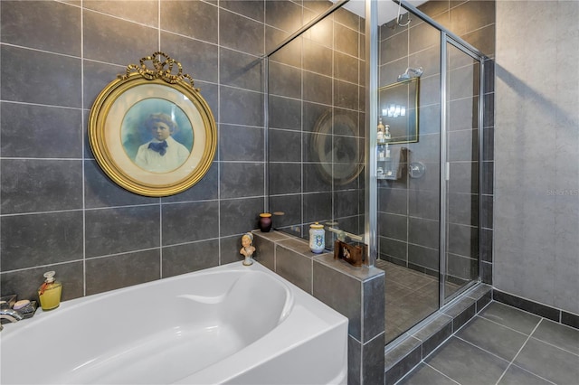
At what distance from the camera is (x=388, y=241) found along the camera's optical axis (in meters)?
2.27

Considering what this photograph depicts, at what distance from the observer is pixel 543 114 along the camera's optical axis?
1852mm

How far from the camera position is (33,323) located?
1.17m

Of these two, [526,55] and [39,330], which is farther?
[526,55]

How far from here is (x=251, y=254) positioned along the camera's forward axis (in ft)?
6.21

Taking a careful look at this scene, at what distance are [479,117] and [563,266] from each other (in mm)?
1262

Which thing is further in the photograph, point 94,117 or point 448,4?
point 448,4

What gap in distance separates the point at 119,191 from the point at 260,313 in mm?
1088

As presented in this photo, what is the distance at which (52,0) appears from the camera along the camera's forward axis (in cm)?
129

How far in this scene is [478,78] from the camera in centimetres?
215

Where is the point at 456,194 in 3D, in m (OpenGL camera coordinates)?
(1.36, -0.02, -2.08)

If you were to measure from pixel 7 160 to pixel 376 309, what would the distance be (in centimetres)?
189

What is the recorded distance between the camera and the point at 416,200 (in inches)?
89.6

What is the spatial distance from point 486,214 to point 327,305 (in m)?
1.78

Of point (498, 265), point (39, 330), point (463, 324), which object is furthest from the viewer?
point (498, 265)

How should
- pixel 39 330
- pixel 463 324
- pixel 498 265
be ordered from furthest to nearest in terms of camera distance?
1. pixel 498 265
2. pixel 463 324
3. pixel 39 330

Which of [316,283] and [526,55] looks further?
[526,55]

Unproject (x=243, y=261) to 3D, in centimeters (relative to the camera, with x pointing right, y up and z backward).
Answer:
(-33, -50, -186)

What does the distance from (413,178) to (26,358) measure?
2688 millimetres

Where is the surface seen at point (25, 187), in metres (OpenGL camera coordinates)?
(-1.31, 0.02, -1.27)

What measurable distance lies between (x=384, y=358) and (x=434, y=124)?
1721 mm

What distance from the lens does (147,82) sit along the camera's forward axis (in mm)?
1532

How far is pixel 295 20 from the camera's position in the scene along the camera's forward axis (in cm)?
215
